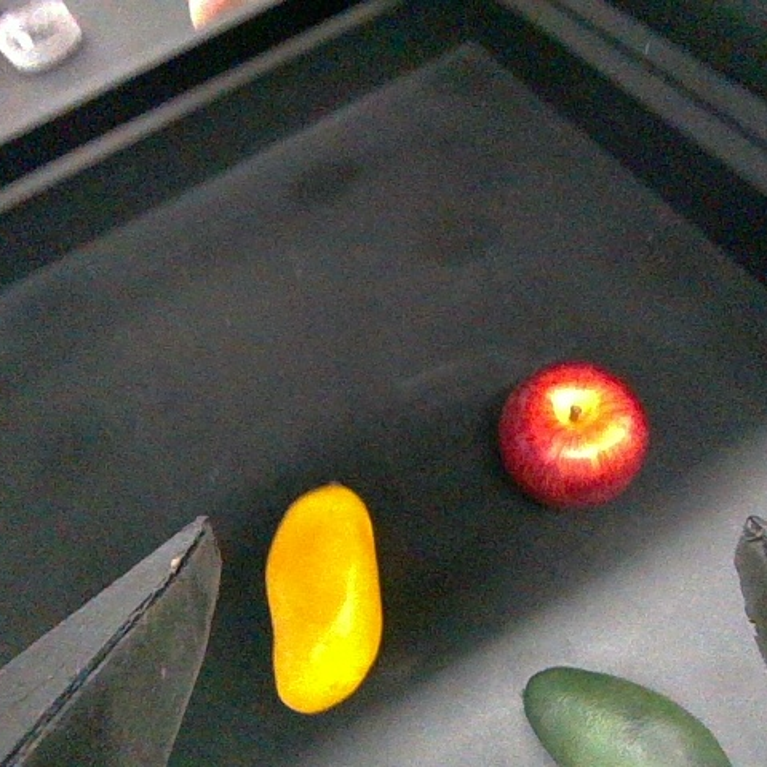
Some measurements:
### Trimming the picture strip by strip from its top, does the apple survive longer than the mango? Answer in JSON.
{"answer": "no"}

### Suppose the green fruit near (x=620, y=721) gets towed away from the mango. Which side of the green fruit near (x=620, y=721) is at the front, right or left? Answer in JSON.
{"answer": "right"}

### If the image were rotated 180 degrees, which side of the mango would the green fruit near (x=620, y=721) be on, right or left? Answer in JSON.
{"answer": "left"}

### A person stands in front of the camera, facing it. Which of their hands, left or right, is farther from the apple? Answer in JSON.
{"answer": "right"}

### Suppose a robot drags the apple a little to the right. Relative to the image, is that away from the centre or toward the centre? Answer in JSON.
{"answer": "away from the centre"}

